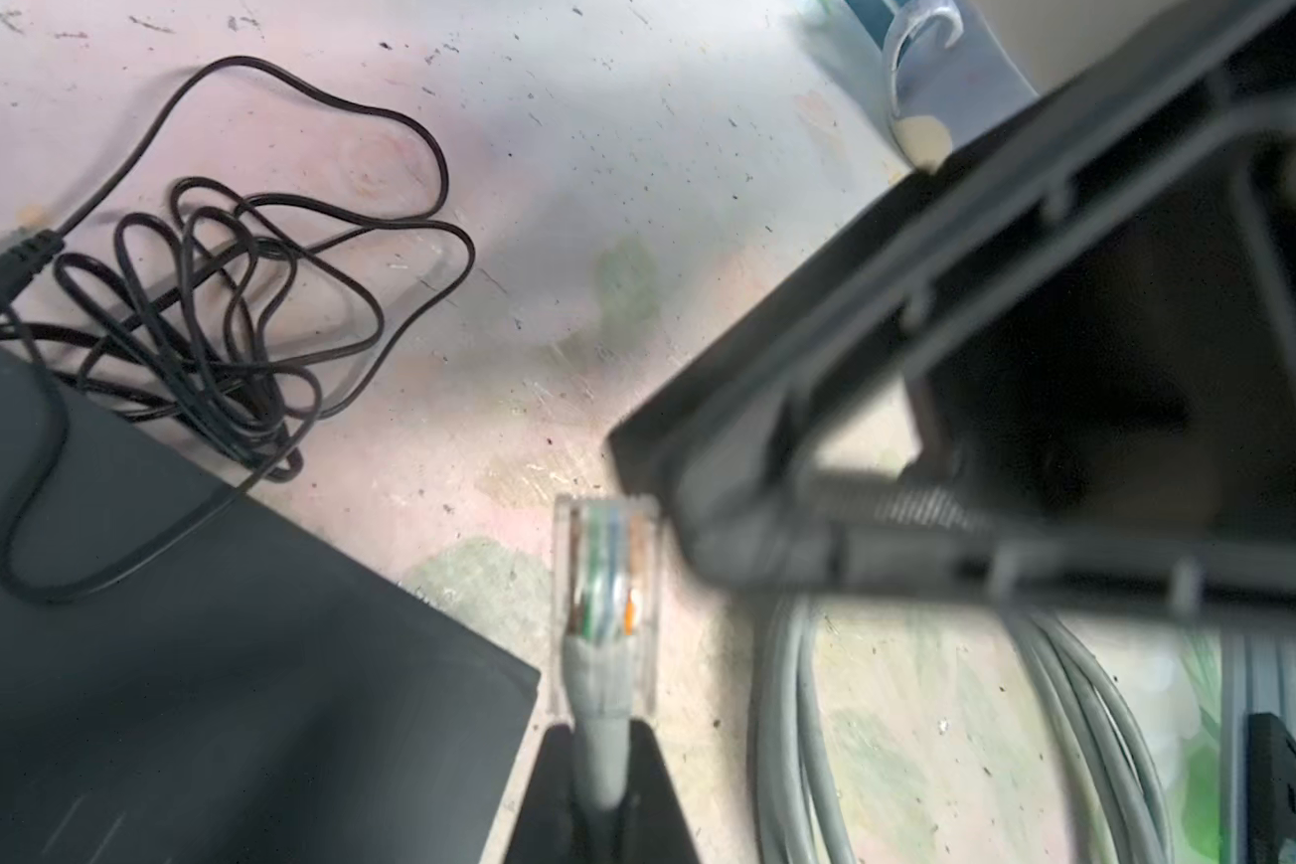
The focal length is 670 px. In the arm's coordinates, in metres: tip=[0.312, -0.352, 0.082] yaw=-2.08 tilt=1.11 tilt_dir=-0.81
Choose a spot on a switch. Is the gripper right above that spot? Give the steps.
Switch: at (25, 643)
Where the gripper would land: (461, 768)
Gap right in the picture ≈ -0.073 m
Gap up in the picture ≈ 0.014 m
Picture right, in the arm's axes = (cos(yaw), sin(yaw)) = (cos(-2.08), sin(-2.08)) = (-0.487, -0.873)
Picture up, in the arm's axes = (-sin(yaw), cos(yaw)) = (0.873, -0.487)
Move = gap right × picture right + gap up × picture up = -0.073 × (-0.487, -0.873) + 0.014 × (0.873, -0.487) = (0.048, 0.057) m
New position = tip + move = (0.312, -0.352) + (0.048, 0.057) = (0.360, -0.295) m
Length of the move = √(0.048² + 0.057²) = 0.075 m
Lined up (within 0.02 m)? 0.075 ≥ 0.02, so no
